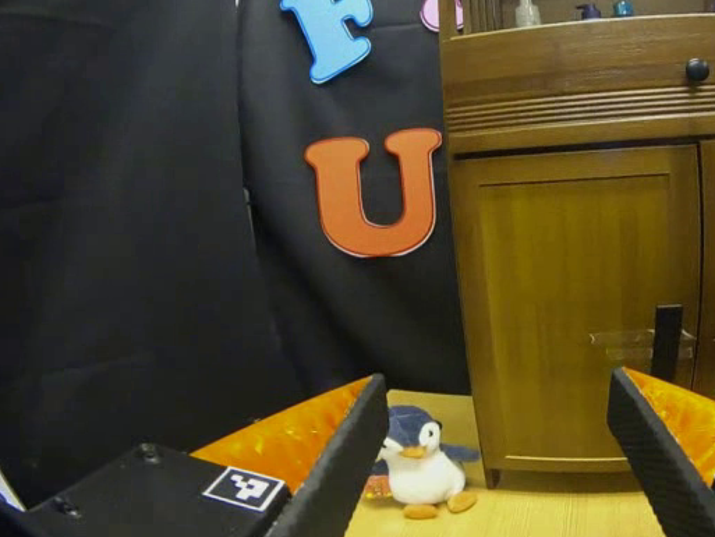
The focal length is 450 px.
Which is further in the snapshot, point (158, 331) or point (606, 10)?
point (158, 331)

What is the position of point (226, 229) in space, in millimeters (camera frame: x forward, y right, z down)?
(942, -288, -82)

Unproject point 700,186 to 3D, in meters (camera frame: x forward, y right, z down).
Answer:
(0.331, 0.328, -0.080)

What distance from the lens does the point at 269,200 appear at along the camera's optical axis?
100.3 cm

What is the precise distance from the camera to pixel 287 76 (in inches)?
36.37

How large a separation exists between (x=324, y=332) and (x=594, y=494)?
0.719 metres

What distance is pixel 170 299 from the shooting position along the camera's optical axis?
0.847m

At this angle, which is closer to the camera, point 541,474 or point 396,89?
point 541,474

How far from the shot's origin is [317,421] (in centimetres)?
13.2

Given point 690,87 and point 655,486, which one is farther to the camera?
point 690,87

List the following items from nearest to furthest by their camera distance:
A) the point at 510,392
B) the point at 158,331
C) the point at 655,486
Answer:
1. the point at 655,486
2. the point at 510,392
3. the point at 158,331

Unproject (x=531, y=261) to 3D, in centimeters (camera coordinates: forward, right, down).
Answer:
(44.6, 18.3, -0.5)

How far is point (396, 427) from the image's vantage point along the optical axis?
54.9 cm

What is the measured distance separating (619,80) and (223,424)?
1011mm

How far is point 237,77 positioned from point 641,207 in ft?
3.062

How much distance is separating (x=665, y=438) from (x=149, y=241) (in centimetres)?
87.3

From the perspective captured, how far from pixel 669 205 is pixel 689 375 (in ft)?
0.757

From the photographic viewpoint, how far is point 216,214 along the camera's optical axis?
92.0 centimetres

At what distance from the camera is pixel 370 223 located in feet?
3.076

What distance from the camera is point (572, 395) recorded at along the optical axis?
47.4 cm

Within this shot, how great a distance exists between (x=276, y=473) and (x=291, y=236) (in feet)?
3.029

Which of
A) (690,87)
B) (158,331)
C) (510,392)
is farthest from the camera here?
(158,331)

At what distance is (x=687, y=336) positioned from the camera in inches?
14.79
